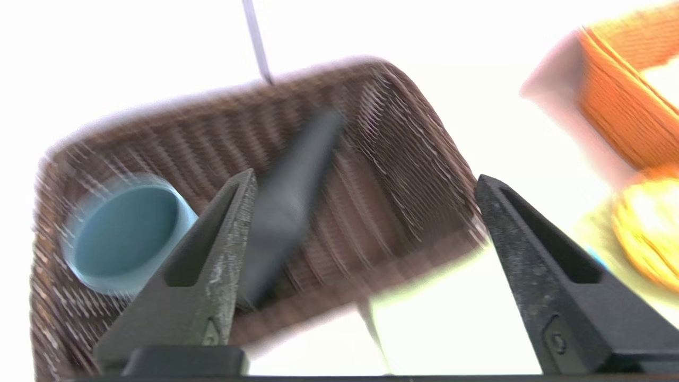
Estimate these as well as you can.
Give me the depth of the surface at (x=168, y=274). 7.6cm or so.
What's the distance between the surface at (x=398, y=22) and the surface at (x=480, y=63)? roughly 13.4cm
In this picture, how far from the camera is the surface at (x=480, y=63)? Roughly 38.1cm from the viewpoint.
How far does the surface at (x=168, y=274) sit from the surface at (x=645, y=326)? ~9.7cm
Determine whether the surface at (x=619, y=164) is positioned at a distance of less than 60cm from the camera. Yes
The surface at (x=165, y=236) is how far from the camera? It's about 27.5cm away.
